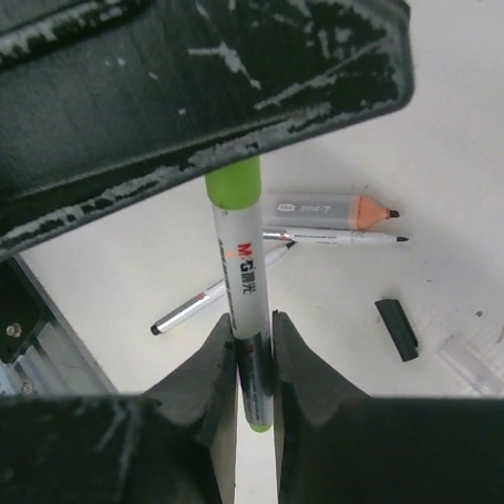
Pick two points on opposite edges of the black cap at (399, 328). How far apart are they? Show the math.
True size ~ 4.0 cm
Opposite edges: (385, 299), (414, 358)
Apparent size = sqrt((414 - 385)**2 + (358 - 299)**2) = 66 px
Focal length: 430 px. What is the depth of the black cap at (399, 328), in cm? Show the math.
Distance from the camera = focal length * true size / apparent size = 430 * 4.0 / 66 = 26.1 cm
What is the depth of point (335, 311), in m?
0.296
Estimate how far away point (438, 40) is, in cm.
29.4
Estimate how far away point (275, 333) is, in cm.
11.7
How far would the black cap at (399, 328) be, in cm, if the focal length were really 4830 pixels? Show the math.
Distance from the camera = focal length * true size / apparent size = 4830 * 4.0 / 66 = 292.7 cm
